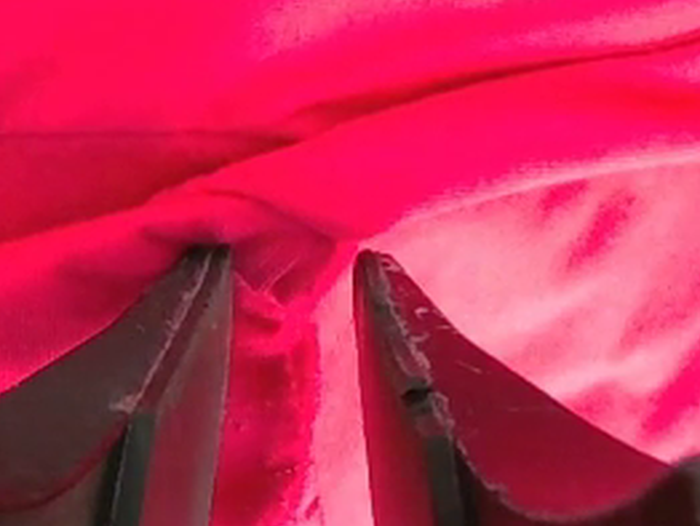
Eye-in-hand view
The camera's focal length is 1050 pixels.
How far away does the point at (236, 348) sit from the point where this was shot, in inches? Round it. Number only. 6
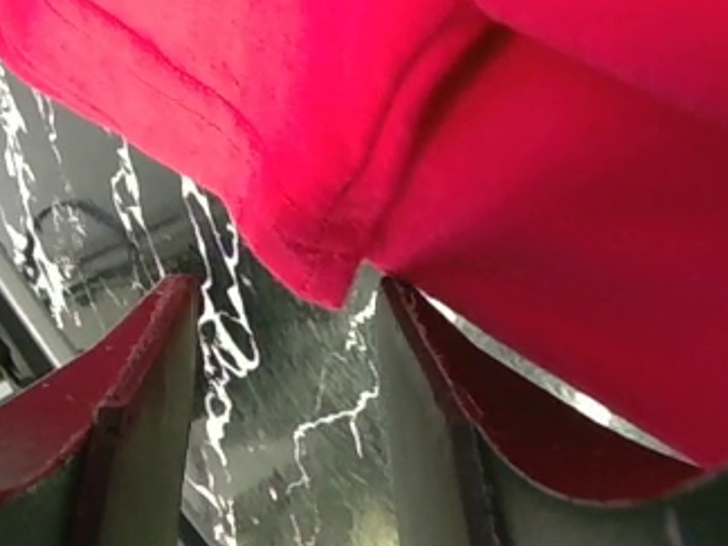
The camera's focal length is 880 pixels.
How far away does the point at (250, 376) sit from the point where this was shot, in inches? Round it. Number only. 10
